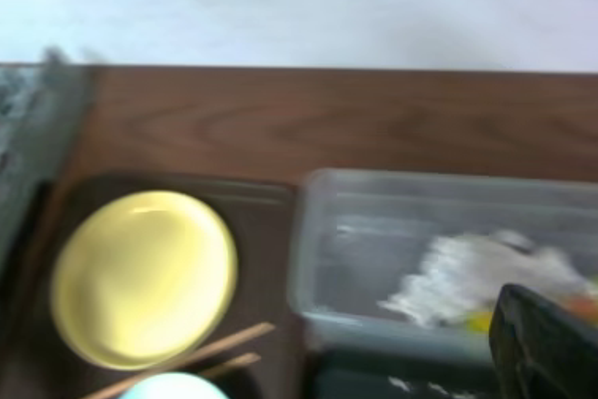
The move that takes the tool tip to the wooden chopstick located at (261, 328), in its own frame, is 27 mm right, 293 mm down and 294 mm forward.
